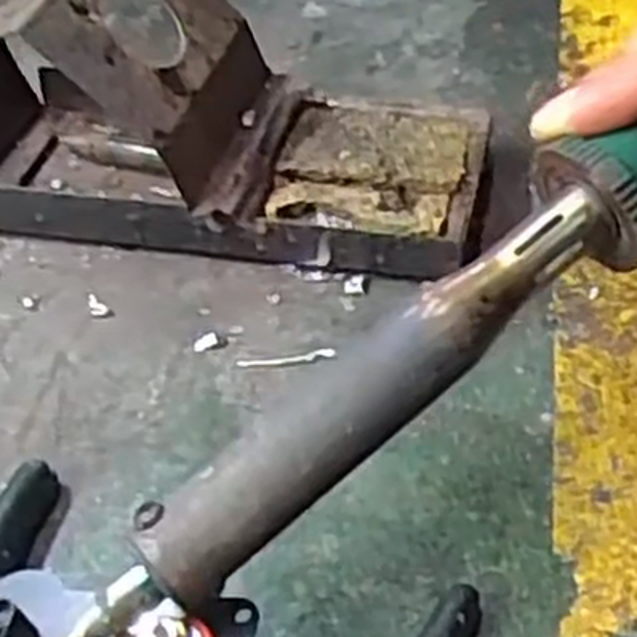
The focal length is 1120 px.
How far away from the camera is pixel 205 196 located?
0.336 meters

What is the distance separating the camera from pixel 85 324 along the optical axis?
33.4 centimetres

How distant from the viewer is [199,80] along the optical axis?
1.106ft

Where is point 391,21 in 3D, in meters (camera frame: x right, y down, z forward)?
(0.030, -0.121, 0.458)

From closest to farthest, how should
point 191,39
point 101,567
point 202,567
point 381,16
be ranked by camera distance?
point 202,567 < point 101,567 < point 191,39 < point 381,16

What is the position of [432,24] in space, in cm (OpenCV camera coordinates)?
(4.7, -12.0, 45.7)

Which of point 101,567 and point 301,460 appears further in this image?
point 101,567

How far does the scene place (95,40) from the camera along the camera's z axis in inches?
12.38

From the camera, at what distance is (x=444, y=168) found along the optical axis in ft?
1.147

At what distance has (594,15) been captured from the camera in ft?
1.500

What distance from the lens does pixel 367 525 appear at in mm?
272

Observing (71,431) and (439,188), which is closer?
(71,431)

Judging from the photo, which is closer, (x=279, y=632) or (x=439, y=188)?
(x=279, y=632)

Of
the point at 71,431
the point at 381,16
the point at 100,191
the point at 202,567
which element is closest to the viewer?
the point at 202,567

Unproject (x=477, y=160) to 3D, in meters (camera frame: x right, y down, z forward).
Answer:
(0.051, -0.050, 0.354)

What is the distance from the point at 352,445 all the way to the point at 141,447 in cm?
9.1

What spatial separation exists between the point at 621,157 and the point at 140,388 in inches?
5.83

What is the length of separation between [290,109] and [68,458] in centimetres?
14.6

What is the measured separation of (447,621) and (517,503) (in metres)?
0.047

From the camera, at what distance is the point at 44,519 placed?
278mm

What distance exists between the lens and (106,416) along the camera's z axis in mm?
307

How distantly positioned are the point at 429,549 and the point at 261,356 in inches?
3.19

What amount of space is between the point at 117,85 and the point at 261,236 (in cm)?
5.9
